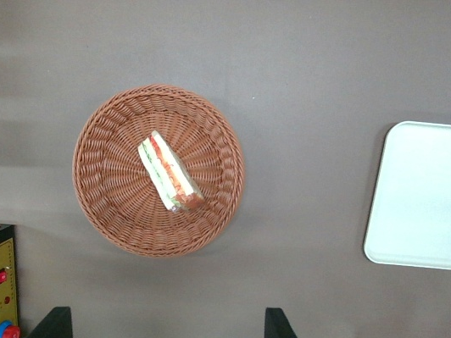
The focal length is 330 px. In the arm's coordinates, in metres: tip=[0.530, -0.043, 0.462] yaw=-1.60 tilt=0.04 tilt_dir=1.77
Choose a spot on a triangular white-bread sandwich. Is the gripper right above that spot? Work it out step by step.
Triangular white-bread sandwich: pixel (179, 191)
Spot straight below the gripper: (196, 200)
Gap right in the image ≈ -0.025 m
Gap up in the image ≈ 0.017 m
Image right, in the arm's axes = (cos(yaw), sin(yaw)) = (cos(-1.60), sin(-1.60)) = (-0.029, -1.000)
Image up, in the arm's axes = (-sin(yaw), cos(yaw)) = (1.000, -0.029)
Move = gap right × image right + gap up × image up = -0.025 × (-0.029, -1.000) + 0.017 × (1.000, -0.029) = (0.018, 0.025) m
New position = tip + move = (0.530, -0.043) + (0.018, 0.025) = (0.548, -0.018) m
Length of the move = √(0.018² + 0.025²) = 0.031 m
Lined up (within 0.02 m)? 0.031 ≥ 0.02, so no
